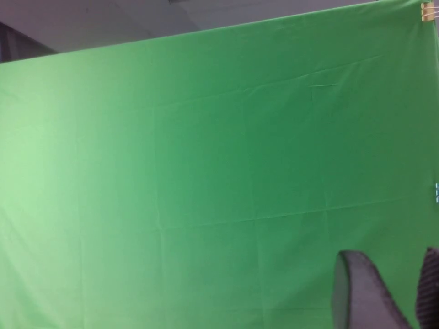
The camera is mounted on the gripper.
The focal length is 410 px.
Tell me which of the green backdrop at pixel (215, 173) and point (44, 132) is more distant from the lens.
=> As for the green backdrop at pixel (215, 173) and point (44, 132), the farther away is point (44, 132).
From where this photo was taken, how far away is point (40, 285)?
=> Looking through the camera, point (40, 285) is about 35.4 in away.
Tell me the distance from the viewpoint to point (359, 193).
=> By my estimate, point (359, 193) is 27.7 in from the camera.
Which of point (200, 298) and point (39, 297) is at the front, depth-wise?
=> Between point (39, 297) and point (200, 298), the nearer to the camera turns out to be point (200, 298).
Between point (44, 132) and the green backdrop at pixel (215, 173), how far is it?
=> distance from the green backdrop at pixel (215, 173) to point (44, 132) is roughly 16.0 in
what depth is point (355, 180) at
=> Point (355, 180) is at a depth of 27.9 in.
How far is point (200, 298) away from point (40, 285)?
=> Taking depth into account, point (200, 298) and point (40, 285) are 14.3 in apart.
Give me the depth of point (304, 48).
=> Relative to the camera, point (304, 48) sits at a depth of 29.9 in.
